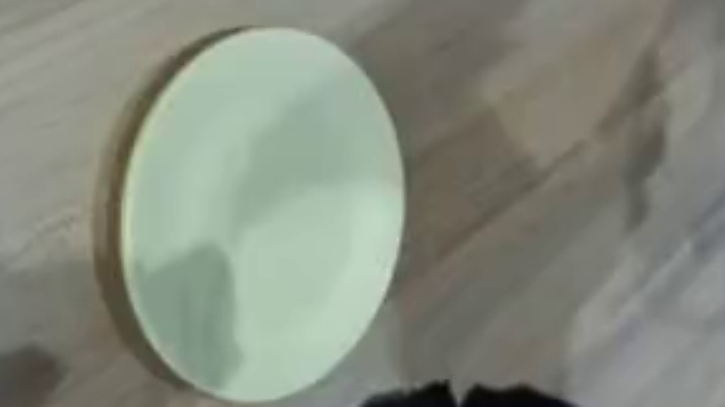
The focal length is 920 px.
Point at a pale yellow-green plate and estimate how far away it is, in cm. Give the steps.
Pixel: (263, 188)
Edge pixels: (261, 29), (261, 400)
Apparent size = 400 - 29 = 371 px
Actual size ~ 11.4 cm
Depth = focal length * actual size / apparent size = 920 * 11.4 / 371 = 28.3 cm
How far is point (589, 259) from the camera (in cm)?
42.6
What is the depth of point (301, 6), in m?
0.288
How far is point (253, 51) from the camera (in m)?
0.274
